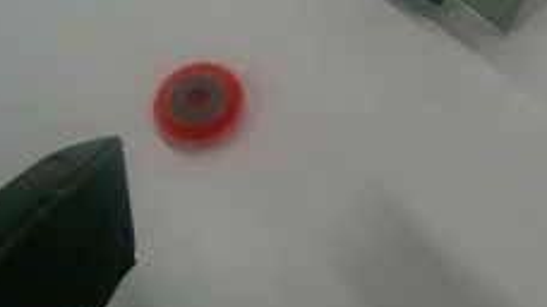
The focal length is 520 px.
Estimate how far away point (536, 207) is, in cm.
15.7
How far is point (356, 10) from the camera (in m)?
0.187
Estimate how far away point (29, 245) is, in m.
0.064
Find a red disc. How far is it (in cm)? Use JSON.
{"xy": [200, 97], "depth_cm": 16.8}
